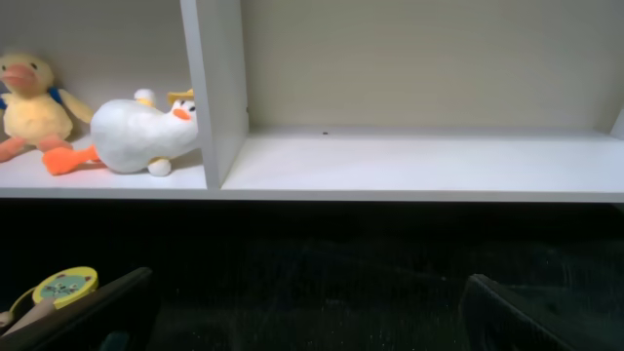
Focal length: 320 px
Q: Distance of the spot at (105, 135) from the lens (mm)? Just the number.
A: 319
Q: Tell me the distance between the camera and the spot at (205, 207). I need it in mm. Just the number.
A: 430
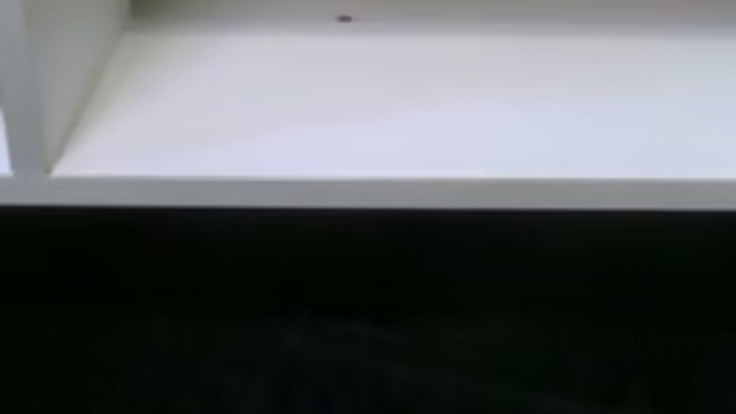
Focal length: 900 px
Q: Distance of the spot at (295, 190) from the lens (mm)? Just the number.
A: 321
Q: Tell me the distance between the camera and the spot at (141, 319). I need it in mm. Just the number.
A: 376
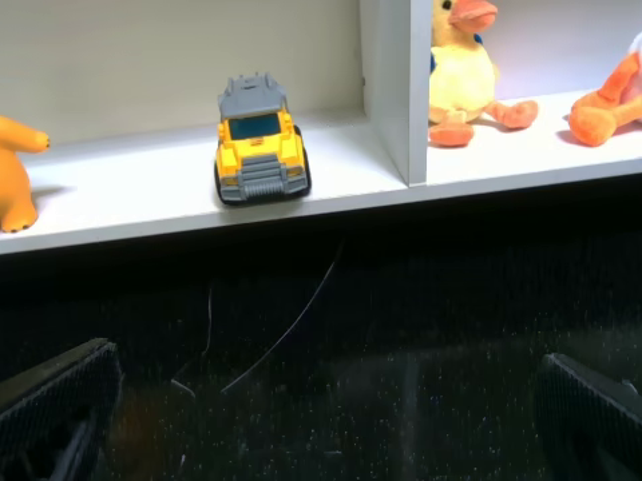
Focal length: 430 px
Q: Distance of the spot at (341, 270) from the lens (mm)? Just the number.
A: 382
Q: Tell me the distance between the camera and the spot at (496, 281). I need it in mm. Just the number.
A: 351
